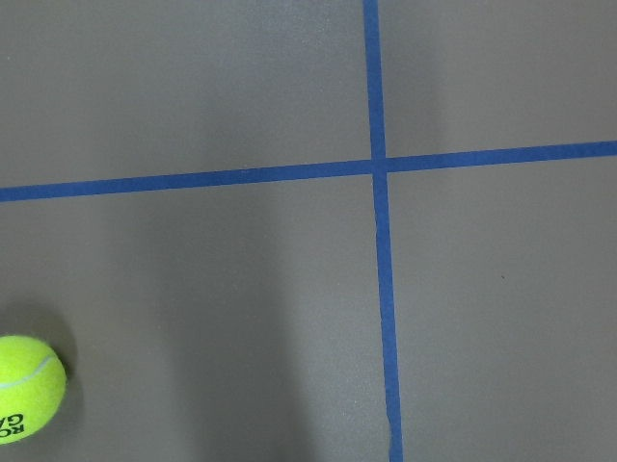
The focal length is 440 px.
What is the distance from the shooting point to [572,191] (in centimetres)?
31.0

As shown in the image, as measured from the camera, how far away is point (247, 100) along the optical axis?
1.030 ft

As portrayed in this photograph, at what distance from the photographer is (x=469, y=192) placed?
0.31 metres

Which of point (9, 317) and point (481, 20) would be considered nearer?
point (481, 20)

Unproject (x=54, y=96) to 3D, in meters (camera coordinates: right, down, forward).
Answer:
(-0.183, -0.096, 0.319)

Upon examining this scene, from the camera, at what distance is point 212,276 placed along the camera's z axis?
325 mm

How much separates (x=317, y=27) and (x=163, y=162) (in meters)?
0.14

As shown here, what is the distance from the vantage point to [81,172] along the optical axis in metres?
0.32

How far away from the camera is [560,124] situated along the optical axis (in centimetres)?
30.7

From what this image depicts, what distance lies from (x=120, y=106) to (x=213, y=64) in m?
0.07

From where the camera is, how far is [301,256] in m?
0.32

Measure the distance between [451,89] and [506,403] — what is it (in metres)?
0.23

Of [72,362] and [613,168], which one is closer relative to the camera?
[613,168]

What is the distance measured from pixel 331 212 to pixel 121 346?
0.605 feet

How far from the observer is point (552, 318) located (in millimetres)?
318

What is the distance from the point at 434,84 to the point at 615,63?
124mm

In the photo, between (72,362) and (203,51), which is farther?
(72,362)

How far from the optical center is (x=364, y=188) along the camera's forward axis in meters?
0.32

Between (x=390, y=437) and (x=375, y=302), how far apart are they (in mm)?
102

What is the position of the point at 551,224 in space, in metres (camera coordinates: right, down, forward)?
(0.171, -0.003, 0.313)

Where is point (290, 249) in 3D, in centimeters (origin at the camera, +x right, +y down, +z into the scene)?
(-1.3, 1.5, 32.1)
